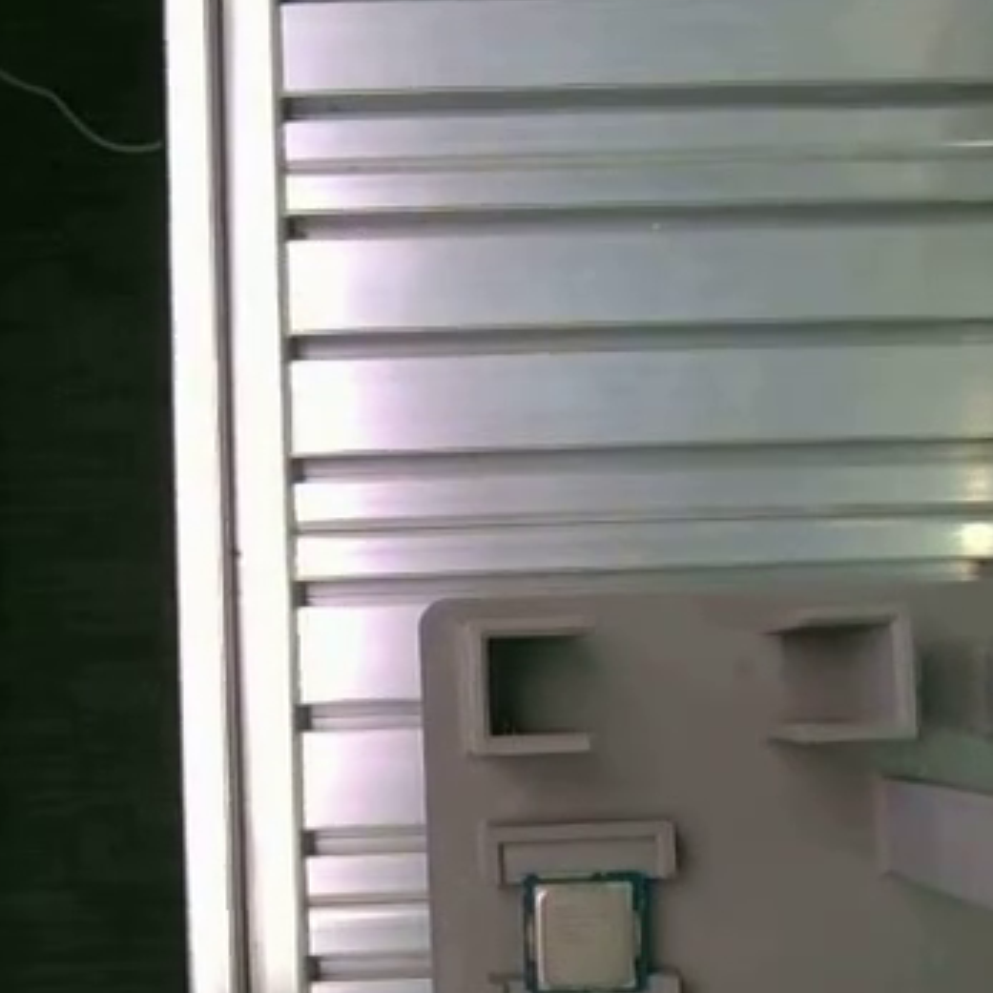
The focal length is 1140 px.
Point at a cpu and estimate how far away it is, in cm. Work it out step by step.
Pixel: (588, 937)
Edges: (525, 934), (648, 934)
Apparent size = 648 - 525 = 123 px
Physical size ≈ 3.8 cm
Distance from the camera = focal length * physical size / apparent size = 1140 * 3.8 / 123 = 35.2 cm
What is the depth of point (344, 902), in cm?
36.3
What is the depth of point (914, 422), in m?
0.37
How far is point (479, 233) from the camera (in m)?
0.37
